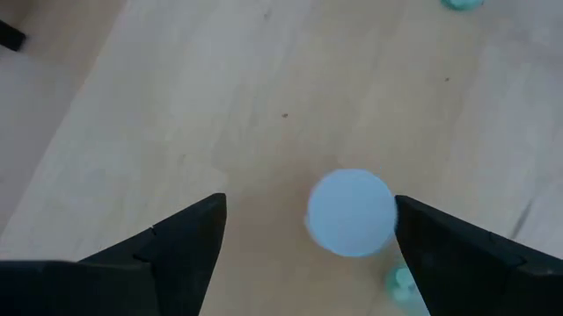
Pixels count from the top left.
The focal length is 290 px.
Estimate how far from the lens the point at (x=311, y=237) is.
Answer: 145 millimeters
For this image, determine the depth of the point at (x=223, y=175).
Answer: 149 millimeters
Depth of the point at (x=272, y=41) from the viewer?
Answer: 154 millimeters
